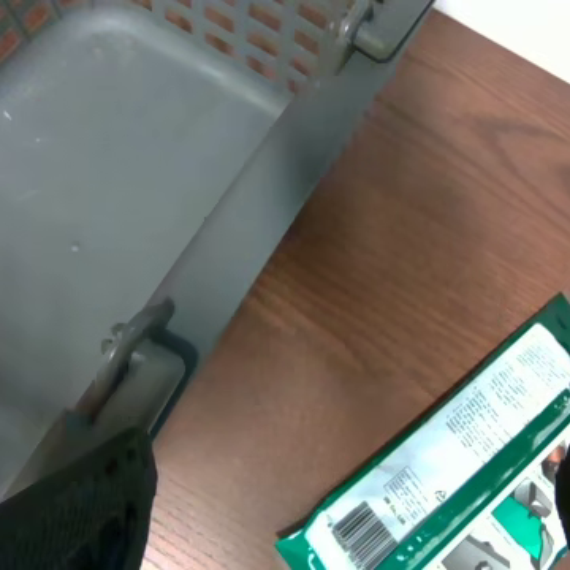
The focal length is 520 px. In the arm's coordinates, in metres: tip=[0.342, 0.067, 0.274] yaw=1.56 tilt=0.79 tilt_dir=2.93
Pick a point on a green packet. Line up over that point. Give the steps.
Green packet: pixel (445, 507)
Spot straight below the gripper: (266, 456)
Offset right in the image ~ 0.124 m
Offset up in the image ~ -0.033 m
Image right, in the arm's axes = (cos(yaw), sin(yaw)) = (cos(1.56), sin(1.56)) = (0.011, 1.000)
Image up, in the arm's axes = (-sin(yaw), cos(yaw)) = (-1.000, 0.011)
Move = offset right * image right + offset up * image up = 0.124 * (0.011, 1.000) + (-0.033) * (-1.000, 0.011) = (0.034, 0.124) m
New position = tip + move = (0.342, 0.067) + (0.034, 0.124) = (0.376, 0.191) m
Distance to move = sqrt(0.034**2 + 0.124**2) = 0.129 m
Lined up to begin with (within 0.02 m)? 0.129 >= 0.02, so no
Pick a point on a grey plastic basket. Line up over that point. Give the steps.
Grey plastic basket: pixel (89, 151)
Spot straight below the gripper: (266, 456)
Offset right in the image ~ -0.143 m
Offset up in the image ~ 0.214 m
Image right, in the arm's axes = (cos(yaw), sin(yaw)) = (cos(1.56), sin(1.56)) = (0.011, 1.000)
Image up, in the arm's axes = (-sin(yaw), cos(yaw)) = (-1.000, 0.011)
Move = offset right * image right + offset up * image up = -0.143 * (0.011, 1.000) + 0.214 * (-1.000, 0.011) = (-0.216, -0.141) m
New position = tip + move = (0.342, 0.067) + (-0.216, -0.141) = (0.126, -0.074) m
Distance to move = sqrt((-0.216)**2 + (-0.141)**2) = 0.258 m
Lined up to begin with (within 0.02 m)? 0.258 >= 0.02, so no
